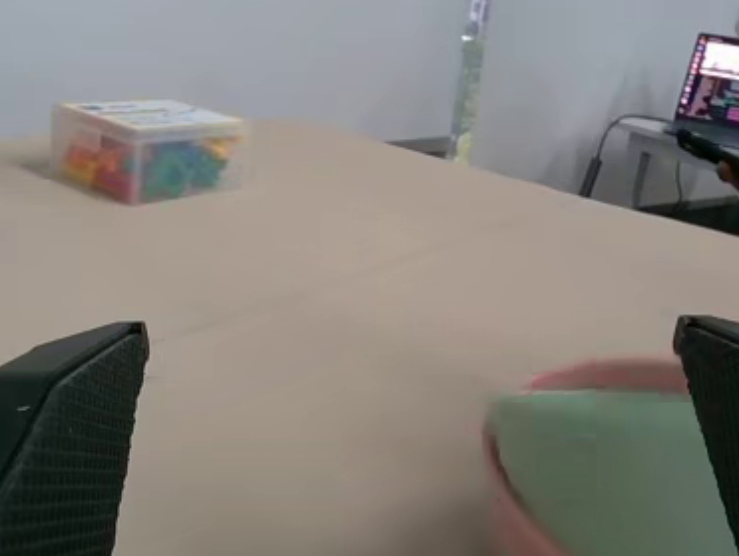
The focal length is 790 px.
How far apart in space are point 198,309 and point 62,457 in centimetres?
34.9

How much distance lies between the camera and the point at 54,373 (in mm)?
76

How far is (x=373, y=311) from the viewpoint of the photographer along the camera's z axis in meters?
0.443

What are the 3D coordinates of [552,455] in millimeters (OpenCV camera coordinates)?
(46, 44, 200)

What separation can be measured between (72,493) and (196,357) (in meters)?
0.295

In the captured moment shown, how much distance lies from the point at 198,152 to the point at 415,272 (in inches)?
8.29

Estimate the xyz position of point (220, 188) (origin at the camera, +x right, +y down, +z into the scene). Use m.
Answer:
(-0.122, -0.073, 0.646)

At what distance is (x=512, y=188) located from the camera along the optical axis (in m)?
0.783

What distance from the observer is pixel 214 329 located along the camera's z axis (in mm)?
394

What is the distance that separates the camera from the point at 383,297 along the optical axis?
465mm

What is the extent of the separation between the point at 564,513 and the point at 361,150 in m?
0.686

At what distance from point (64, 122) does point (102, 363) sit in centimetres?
56.9

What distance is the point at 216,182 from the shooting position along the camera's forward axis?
2.101ft

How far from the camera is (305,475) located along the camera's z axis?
0.942 ft

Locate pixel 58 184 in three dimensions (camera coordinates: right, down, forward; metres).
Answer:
(-0.239, -0.072, 0.603)

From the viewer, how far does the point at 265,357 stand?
1.221 feet

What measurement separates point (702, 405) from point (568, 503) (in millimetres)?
104

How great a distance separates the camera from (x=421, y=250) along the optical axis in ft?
1.845
